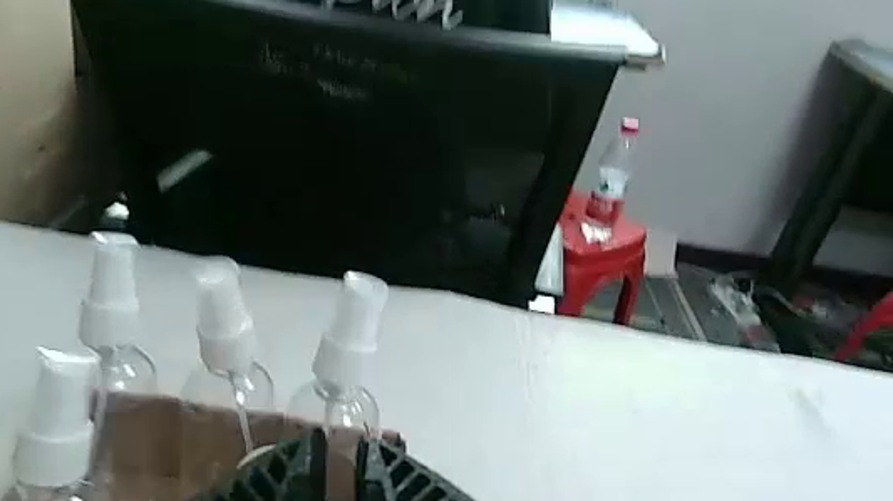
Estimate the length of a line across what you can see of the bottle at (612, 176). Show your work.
True size: about 20.4 cm
Edges: (594, 241), (630, 118)
Size in pixels = sqrt((630 - 594)^2 + (241 - 118)^2) = 128 px
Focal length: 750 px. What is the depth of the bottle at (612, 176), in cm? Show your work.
Distance from the camera = focal length * true size / size in pixels = 750 * 20.4 / 128 = 119.5 cm
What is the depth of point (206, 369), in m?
0.306
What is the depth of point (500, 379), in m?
0.491
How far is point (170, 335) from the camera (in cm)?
49.0
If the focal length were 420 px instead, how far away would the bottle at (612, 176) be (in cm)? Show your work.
Distance from the camera = focal length * true size / size in pixels = 420 * 20.4 / 128 = 66.9 cm
